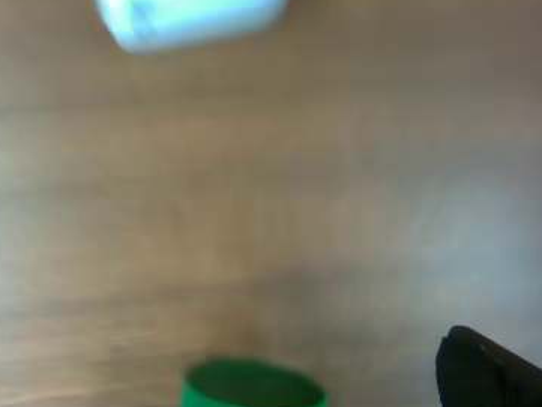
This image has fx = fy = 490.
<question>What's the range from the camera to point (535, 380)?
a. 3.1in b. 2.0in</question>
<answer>a</answer>
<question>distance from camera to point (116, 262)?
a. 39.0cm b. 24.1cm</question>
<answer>b</answer>
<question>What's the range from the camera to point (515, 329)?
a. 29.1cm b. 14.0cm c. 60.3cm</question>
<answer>a</answer>
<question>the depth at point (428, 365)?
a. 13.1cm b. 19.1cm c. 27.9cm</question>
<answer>c</answer>
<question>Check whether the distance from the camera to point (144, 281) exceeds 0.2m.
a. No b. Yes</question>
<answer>b</answer>
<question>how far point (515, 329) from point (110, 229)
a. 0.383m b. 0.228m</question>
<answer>b</answer>
